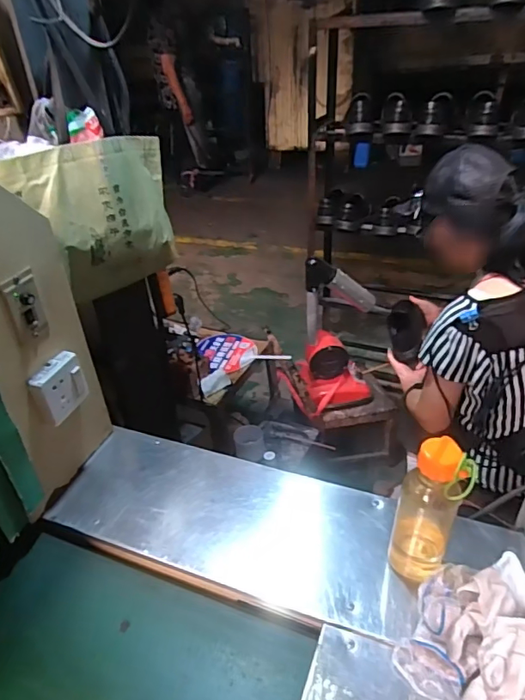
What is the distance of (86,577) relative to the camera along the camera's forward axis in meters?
0.73

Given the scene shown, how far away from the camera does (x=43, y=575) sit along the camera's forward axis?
2.435 ft

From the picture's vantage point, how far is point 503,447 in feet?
3.90

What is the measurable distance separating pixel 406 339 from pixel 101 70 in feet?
3.45

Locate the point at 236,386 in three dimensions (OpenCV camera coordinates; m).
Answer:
(-0.080, 0.114, 1.543)

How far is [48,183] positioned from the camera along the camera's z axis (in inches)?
30.03

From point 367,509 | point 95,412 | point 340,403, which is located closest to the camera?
point 367,509

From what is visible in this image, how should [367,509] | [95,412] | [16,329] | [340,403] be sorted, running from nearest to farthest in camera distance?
[16,329] < [367,509] < [95,412] < [340,403]

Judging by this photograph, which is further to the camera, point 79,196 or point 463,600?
point 79,196

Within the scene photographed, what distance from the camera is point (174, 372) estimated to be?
1487mm

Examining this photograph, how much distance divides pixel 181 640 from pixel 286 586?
0.523 feet

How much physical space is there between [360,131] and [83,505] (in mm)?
1441

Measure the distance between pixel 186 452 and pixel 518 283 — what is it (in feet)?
2.47

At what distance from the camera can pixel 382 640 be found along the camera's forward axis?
23.96 inches

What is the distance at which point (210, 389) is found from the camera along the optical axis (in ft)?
4.76

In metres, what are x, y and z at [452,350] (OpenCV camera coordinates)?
(0.404, 0.004, 1.095)

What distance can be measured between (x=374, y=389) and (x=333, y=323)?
1.08 m

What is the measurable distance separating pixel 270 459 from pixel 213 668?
2.763ft

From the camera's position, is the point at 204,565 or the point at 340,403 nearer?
the point at 204,565

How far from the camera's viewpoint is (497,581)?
59.0 cm

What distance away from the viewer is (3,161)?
0.73 meters

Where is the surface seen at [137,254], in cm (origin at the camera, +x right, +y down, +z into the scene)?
(-22.4, -16.9, 90.5)

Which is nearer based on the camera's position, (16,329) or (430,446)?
(430,446)
